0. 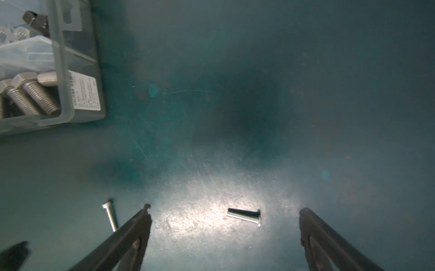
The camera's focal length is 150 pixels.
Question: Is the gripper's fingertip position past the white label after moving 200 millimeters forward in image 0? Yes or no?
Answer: yes

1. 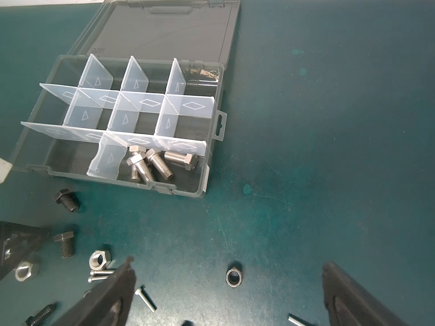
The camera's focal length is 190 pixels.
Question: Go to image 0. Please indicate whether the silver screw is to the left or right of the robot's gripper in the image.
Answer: left

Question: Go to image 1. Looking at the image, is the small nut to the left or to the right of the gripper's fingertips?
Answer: left

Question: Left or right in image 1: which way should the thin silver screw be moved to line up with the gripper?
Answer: right

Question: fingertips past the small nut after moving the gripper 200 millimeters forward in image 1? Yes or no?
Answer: yes

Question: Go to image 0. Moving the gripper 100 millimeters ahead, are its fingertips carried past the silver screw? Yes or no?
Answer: yes

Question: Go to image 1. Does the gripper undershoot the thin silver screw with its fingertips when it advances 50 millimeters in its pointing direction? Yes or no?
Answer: yes

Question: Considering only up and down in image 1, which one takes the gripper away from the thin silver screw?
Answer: up

